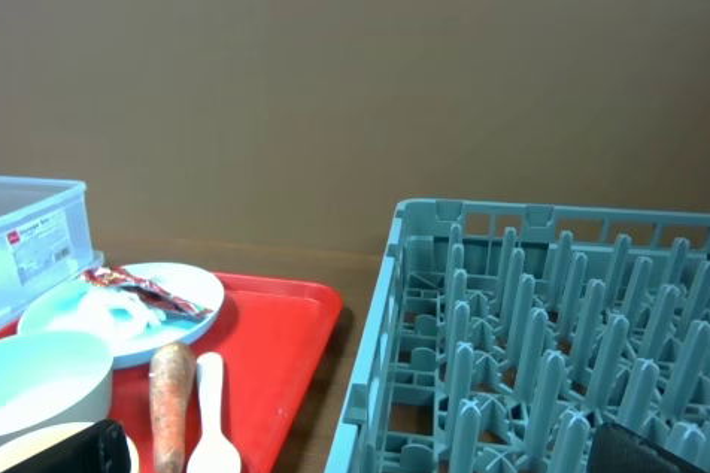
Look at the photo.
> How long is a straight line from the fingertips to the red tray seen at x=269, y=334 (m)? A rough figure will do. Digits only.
0.38
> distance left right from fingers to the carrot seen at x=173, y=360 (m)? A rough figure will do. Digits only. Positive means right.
-0.15
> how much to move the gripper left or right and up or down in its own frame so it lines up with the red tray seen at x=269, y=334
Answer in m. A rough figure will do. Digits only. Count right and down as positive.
[-0.09, 0.18]
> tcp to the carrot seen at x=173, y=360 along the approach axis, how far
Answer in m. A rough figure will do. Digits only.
0.24
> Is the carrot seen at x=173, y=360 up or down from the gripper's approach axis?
down
